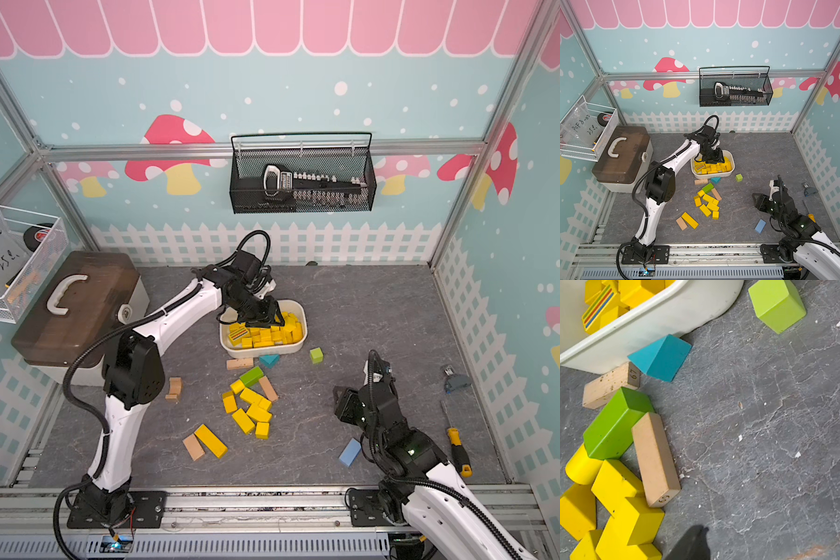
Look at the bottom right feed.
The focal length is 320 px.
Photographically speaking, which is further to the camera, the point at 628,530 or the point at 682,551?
the point at 628,530

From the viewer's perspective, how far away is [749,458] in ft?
0.807

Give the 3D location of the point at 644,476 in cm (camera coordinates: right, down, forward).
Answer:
(-4.2, 4.3, 30.5)

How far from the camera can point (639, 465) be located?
33.5 centimetres

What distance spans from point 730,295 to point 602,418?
0.531ft

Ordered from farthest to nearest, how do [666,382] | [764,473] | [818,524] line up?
[666,382] → [764,473] → [818,524]

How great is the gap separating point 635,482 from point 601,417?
69 millimetres

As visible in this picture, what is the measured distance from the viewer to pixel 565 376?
0.480 metres

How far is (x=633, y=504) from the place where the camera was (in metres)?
0.298

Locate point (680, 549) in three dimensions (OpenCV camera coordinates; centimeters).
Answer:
(-0.3, 3.1, 9.2)

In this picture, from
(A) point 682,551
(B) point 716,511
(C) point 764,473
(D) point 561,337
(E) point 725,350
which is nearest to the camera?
(A) point 682,551

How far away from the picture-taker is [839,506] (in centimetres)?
19.0

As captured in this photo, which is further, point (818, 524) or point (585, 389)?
point (585, 389)

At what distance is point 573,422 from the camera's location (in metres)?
0.436

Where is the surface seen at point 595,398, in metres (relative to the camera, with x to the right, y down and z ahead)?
(-0.106, -0.025, 0.388)

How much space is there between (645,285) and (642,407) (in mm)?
114

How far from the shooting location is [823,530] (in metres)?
0.196

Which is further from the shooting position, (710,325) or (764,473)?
(710,325)

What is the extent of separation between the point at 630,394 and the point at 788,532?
19.2 centimetres

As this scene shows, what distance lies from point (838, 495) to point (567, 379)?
38.8 cm

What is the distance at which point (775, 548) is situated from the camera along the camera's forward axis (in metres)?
0.217

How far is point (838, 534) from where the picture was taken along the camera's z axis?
189mm

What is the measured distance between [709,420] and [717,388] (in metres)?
0.027
